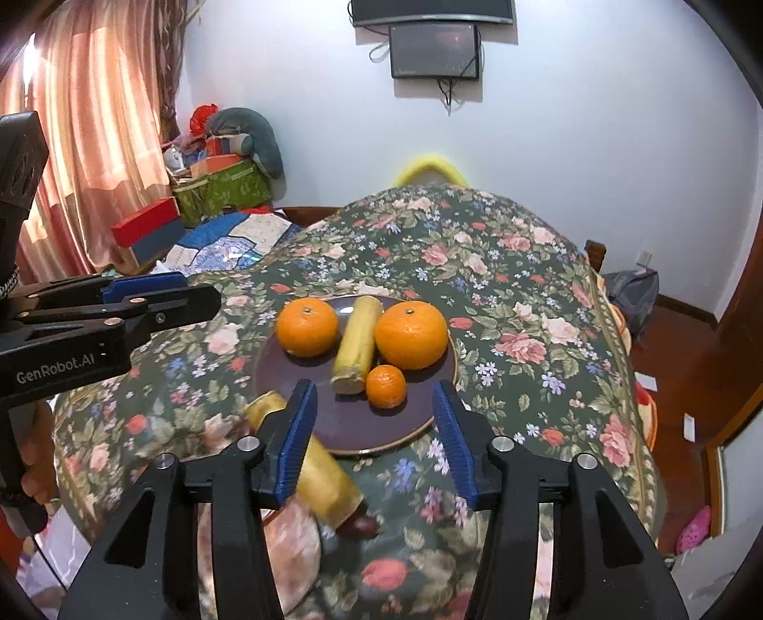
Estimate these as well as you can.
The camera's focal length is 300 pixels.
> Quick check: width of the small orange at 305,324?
6.3 centimeters.
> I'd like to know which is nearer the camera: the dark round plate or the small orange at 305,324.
The dark round plate.
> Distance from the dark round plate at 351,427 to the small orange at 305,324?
10.6 centimeters.
